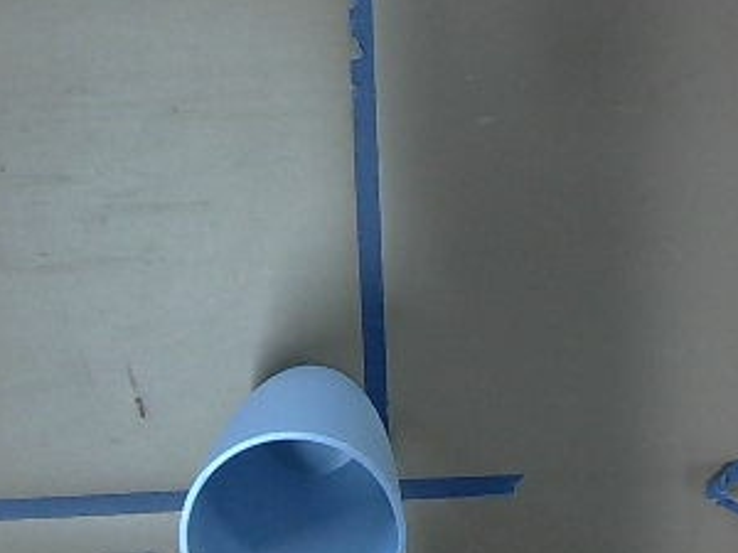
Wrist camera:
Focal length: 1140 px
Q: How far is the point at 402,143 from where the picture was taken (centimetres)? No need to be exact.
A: Looks like 47 centimetres.
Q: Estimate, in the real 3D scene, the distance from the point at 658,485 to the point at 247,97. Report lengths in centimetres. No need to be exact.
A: approx 25 centimetres
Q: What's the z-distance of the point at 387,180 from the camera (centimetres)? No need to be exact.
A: Maybe 48 centimetres.
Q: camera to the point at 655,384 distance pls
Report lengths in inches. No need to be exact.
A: The point at 655,384 sits about 20 inches away.
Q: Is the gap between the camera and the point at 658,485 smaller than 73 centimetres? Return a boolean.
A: true
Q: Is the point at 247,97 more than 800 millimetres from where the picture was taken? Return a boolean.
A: false
